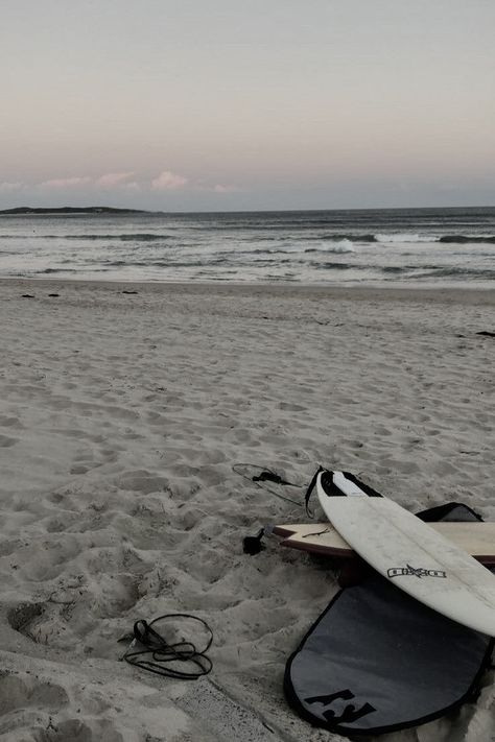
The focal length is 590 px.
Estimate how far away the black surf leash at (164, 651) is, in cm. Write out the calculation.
Edges: (121, 659), (211, 659)
Real span ≈ 35.7 cm
Span in the image = 211 - 121 = 90 px
Distance from the camera = focal length · real span / span in the image = 590 · 35.7 / 90 = 234.0 cm
